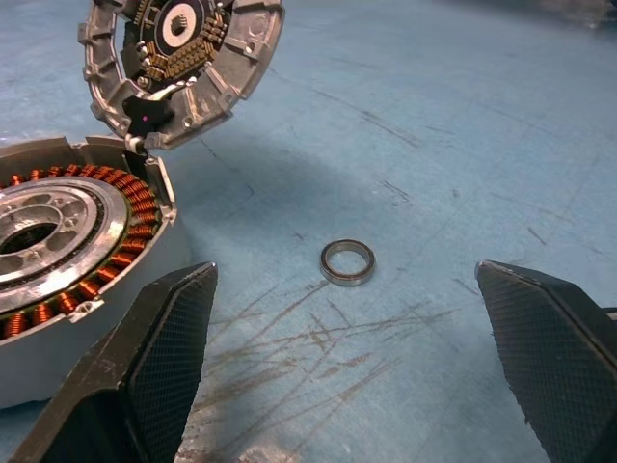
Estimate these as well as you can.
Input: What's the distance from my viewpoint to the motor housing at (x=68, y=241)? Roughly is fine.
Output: 117 mm
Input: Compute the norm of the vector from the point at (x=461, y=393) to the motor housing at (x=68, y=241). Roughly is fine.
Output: 128 mm
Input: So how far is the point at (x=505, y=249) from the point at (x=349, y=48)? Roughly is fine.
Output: 226 mm
